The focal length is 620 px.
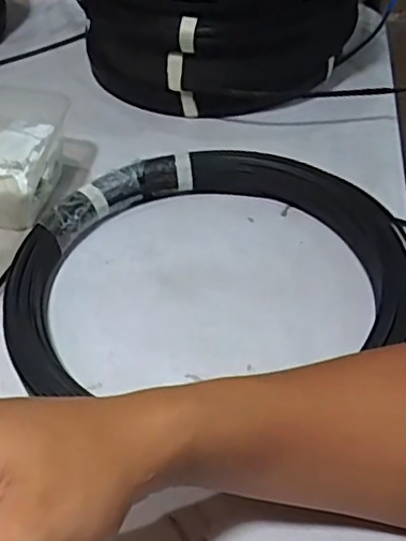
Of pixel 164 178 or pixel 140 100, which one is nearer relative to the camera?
pixel 164 178

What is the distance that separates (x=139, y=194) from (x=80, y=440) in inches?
12.96

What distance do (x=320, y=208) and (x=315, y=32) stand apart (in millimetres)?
173

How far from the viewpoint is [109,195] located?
0.52 m

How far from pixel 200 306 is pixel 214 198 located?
0.12 meters

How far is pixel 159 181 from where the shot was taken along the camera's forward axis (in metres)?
0.54

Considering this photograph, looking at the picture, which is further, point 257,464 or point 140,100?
point 140,100

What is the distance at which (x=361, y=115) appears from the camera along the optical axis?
2.071ft

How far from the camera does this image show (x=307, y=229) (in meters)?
0.53

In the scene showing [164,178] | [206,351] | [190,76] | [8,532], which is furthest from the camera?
[190,76]

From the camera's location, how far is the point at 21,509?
0.21 metres

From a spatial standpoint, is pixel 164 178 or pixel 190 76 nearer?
pixel 164 178

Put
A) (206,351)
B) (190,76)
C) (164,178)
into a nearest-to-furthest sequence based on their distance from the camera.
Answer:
(206,351)
(164,178)
(190,76)

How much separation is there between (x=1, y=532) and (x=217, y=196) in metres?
0.39

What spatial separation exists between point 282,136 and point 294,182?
0.353 ft

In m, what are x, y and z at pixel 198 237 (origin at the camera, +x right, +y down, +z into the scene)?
(-0.004, -0.027, 0.519)

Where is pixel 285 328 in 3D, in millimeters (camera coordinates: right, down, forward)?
(60, 43, 457)

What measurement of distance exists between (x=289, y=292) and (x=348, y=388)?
0.18m

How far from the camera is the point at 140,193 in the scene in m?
0.54

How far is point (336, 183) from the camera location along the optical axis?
521 millimetres

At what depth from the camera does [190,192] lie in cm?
55.4

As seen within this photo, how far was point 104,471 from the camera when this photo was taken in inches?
9.25

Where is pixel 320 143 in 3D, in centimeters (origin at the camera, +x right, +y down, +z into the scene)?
(11.0, -11.9, 60.5)
